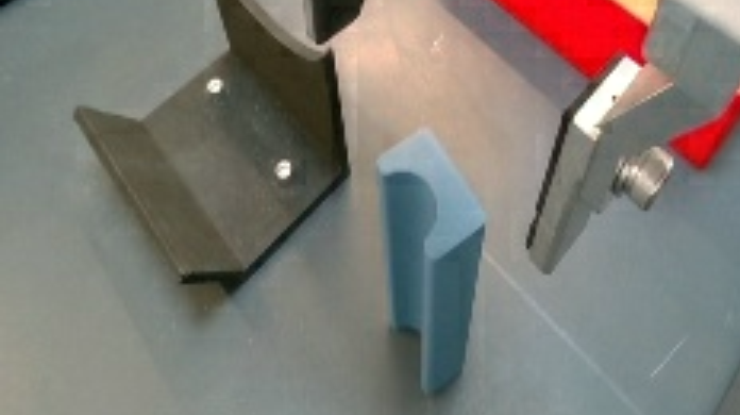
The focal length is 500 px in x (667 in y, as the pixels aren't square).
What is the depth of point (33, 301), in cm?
27.5
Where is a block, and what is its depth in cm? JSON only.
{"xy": [422, 167], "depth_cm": 18.0}
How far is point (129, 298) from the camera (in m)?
0.274
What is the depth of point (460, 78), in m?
0.338
